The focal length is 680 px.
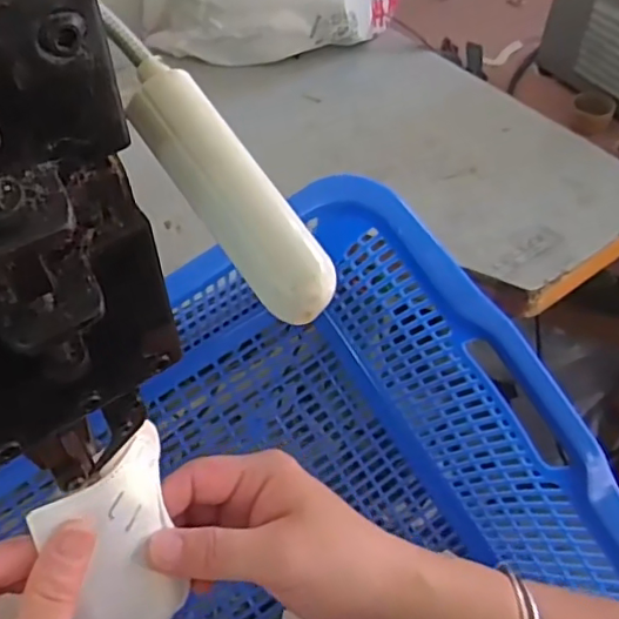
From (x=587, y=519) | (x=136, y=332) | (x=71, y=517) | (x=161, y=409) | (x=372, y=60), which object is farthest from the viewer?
(x=372, y=60)

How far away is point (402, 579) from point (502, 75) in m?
0.636

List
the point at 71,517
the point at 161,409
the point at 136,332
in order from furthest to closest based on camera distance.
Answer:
the point at 161,409, the point at 71,517, the point at 136,332

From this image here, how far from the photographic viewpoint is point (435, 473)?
595mm

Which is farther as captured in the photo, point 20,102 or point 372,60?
point 372,60

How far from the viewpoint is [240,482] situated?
0.313 metres

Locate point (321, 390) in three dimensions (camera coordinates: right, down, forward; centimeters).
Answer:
(0.8, 6.9, 59.6)

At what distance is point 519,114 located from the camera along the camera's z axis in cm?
64.9

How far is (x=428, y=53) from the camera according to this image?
0.728 m

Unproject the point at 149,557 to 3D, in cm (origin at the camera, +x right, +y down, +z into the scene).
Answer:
(-6.9, 10.4, 29.1)

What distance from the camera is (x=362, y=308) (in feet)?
1.865

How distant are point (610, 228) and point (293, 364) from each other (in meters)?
0.285

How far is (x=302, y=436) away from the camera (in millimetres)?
587

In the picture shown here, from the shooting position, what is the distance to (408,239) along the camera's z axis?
0.475m

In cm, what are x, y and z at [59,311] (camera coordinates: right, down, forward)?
(-6.5, 0.0, 17.2)

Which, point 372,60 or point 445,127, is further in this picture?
point 372,60

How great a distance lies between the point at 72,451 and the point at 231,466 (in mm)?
84

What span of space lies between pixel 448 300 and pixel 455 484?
7.52 inches

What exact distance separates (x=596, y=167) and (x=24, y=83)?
0.569m

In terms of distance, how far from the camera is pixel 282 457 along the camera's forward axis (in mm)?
326

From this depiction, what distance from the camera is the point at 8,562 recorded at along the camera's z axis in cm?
26.9

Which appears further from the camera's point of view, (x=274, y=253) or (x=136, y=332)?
(x=136, y=332)

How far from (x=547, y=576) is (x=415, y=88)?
1.500ft
